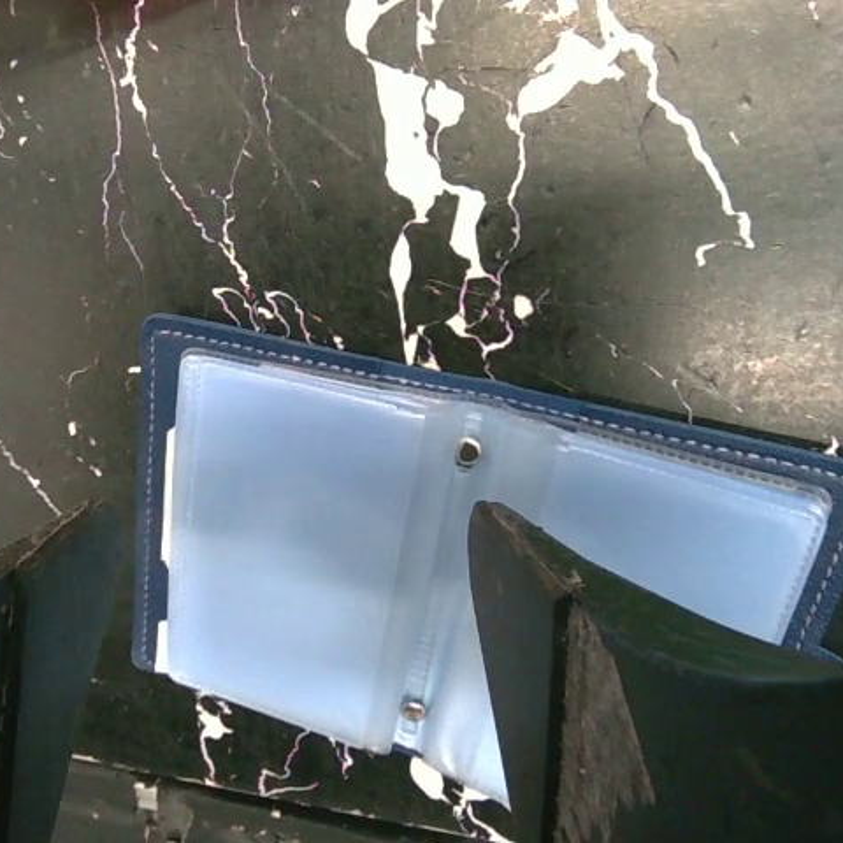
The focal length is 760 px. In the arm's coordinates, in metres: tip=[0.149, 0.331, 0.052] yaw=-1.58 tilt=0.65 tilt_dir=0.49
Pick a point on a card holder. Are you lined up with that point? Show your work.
Card holder: pixel (324, 455)
Spot straight below the gripper: (334, 470)
Offset right in the picture ≈ -0.002 m
Offset up in the picture ≈ 0.004 m
Picture right, in the arm's axes = (cos(yaw), sin(yaw)) = (cos(-1.58), sin(-1.58)) = (-0.009, -1.000)
Picture up, in the arm's axes = (-sin(yaw), cos(yaw)) = (1.000, -0.009)
Move = offset right · picture right + offset up · picture up = -0.002 · (-0.009, -1.000) + 0.004 · (1.000, -0.009) = (0.004, 0.002) m
Target = tip + move = (0.149, 0.331) + (0.004, 0.002) = (0.153, 0.333) m
Distance to move = √(0.004² + 0.002²) = 0.004 m
Lined up (within 0.02 m)? 0.004 < 0.02, so yes
